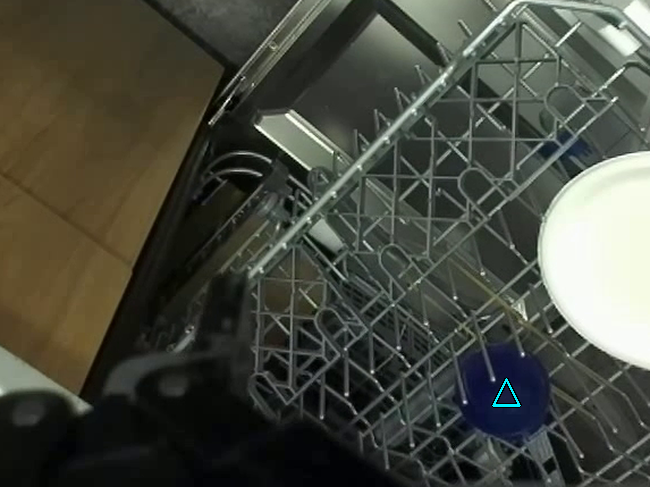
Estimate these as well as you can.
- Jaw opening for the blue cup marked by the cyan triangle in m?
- Around 0.080 meters.
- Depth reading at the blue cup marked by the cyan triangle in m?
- Around 0.695 meters.
